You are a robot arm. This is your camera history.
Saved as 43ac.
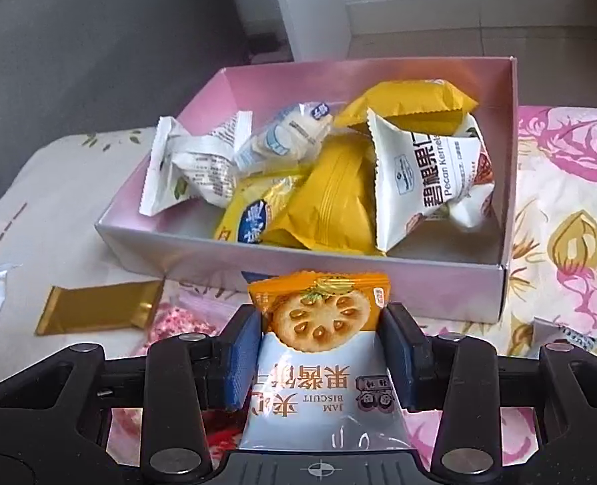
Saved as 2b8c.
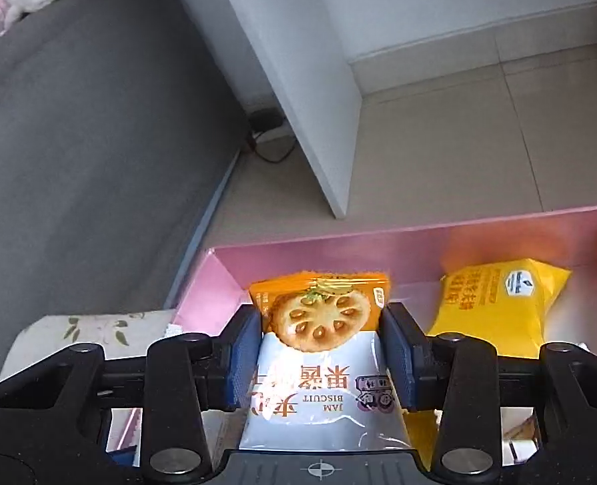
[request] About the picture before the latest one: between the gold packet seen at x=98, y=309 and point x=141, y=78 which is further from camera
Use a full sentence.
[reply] Comparing how far the gold packet seen at x=98, y=309 and point x=141, y=78 are from the camera, the farther is point x=141, y=78.
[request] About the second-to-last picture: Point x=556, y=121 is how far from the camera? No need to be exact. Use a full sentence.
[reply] The camera depth at point x=556, y=121 is 326 millimeters.
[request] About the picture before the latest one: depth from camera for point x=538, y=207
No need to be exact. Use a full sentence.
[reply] From the lens, point x=538, y=207 is about 281 millimeters away.
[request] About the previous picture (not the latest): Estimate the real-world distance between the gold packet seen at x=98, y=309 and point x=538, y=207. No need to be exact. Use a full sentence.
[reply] The direct distance between the gold packet seen at x=98, y=309 and point x=538, y=207 works out to 290 millimeters.
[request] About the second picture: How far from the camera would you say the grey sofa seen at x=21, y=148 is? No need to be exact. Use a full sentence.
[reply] The range from the camera to the grey sofa seen at x=21, y=148 is 547 millimeters.
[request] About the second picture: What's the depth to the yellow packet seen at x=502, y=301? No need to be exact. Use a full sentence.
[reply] The yellow packet seen at x=502, y=301 is at a depth of 193 millimeters.
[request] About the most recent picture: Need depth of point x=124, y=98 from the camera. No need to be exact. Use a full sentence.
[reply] Measured from the camera, point x=124, y=98 is 734 millimeters away.
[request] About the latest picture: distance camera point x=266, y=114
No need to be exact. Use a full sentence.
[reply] The estimated depth of point x=266, y=114 from the camera is 1106 millimeters.
